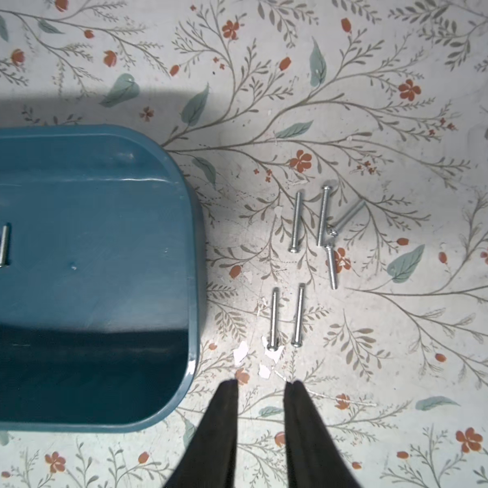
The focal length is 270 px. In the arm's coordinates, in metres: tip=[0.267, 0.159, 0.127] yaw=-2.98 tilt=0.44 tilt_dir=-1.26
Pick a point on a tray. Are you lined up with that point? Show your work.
Tray: at (194, 296)
Spot straight below the gripper: (278, 304)
Offset right in the picture: about -0.044 m
Offset up in the picture: about 0.020 m
Picture right, in the arm's axes = (cos(yaw), sin(yaw)) = (cos(-2.98), sin(-2.98)) = (-0.987, -0.161)
Picture up, in the arm's axes = (-sin(yaw), cos(yaw)) = (0.161, -0.987)
Move = offset right * picture right + offset up * picture up = -0.044 * (-0.987, -0.161) + 0.020 * (0.161, -0.987) = (0.047, -0.013) m
Target = tip + move = (0.267, 0.159) + (0.047, -0.013) = (0.314, 0.146) m
Distance to move = sqrt(0.047^2 + (-0.013)^2) = 0.049 m
Lined up (within 0.02 m)? 0.049 >= 0.02, so no
